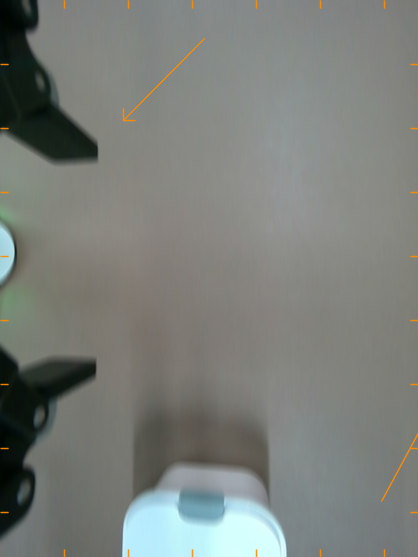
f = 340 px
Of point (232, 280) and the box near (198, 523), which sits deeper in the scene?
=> point (232, 280)
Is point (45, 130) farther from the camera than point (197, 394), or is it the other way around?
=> point (197, 394)
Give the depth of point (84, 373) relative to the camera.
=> roughly 13.4 centimeters
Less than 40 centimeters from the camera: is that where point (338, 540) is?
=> no
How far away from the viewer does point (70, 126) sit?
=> roughly 12.5 centimeters
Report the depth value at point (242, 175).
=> roughly 63.4 centimeters
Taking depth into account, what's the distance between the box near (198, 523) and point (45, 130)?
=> roughly 53.8 centimeters
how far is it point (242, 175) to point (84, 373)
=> roughly 56.5 centimeters
